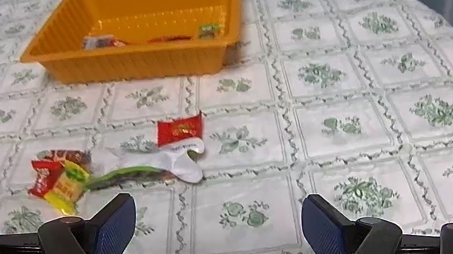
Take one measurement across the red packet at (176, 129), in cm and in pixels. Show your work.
True size ≈ 4.6 cm
Edges: (157, 134), (202, 124)
Size in pixels = √((202 - 157)² + (134 - 124)²) = 46 px
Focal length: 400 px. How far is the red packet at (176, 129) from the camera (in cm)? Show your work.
Depth = focal length × true size / size in pixels = 400 × 4.6 / 46 = 40.0 cm
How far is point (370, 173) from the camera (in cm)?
32.0
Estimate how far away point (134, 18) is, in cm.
60.4
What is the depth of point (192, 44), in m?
0.414
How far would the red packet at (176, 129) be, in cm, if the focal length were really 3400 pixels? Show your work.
Depth = focal length × true size / size in pixels = 3400 × 4.6 / 46 = 340.0 cm
